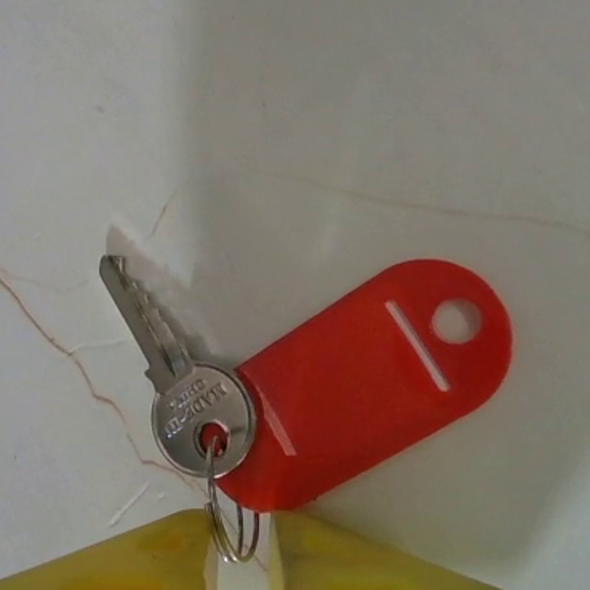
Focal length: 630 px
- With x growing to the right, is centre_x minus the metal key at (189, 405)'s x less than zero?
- No
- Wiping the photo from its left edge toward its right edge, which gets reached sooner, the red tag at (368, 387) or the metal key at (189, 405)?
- The metal key
